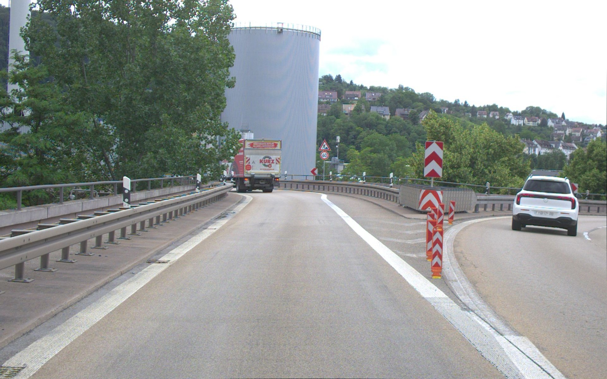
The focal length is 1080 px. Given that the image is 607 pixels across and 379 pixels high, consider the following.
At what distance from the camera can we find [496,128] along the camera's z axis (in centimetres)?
6313

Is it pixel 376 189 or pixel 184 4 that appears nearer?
pixel 184 4

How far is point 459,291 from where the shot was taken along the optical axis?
45.3 ft

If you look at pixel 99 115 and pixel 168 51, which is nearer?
pixel 99 115

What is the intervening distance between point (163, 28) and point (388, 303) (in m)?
35.4

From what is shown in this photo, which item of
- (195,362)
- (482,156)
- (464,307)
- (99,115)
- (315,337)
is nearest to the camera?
(195,362)

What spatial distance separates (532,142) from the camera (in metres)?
63.5

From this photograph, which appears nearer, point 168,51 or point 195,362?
point 195,362

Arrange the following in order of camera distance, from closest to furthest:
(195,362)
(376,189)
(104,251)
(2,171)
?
(195,362) < (104,251) < (2,171) < (376,189)

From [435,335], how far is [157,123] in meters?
35.5

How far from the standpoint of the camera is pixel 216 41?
4476 centimetres

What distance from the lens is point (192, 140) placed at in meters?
43.6

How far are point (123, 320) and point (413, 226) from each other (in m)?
19.7

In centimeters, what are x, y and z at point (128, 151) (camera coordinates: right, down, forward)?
(-712, -141, 4470)

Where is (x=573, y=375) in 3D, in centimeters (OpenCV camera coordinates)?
(205, 142, 817)

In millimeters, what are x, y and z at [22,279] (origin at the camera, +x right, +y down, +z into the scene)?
(-3311, 1115, 12868)

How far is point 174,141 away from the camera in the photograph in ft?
143

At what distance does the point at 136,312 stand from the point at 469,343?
3.60 meters

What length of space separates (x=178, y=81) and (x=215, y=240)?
22466mm

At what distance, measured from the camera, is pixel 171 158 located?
4345cm

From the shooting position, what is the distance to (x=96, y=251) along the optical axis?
17022mm

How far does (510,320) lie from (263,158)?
59880 mm

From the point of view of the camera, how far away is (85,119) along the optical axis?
1704 inches
